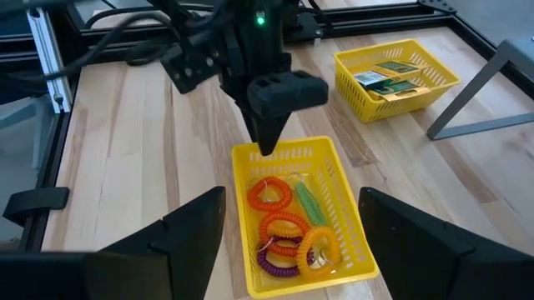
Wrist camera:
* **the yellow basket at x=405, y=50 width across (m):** 0.160
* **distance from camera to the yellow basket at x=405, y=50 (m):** 0.442
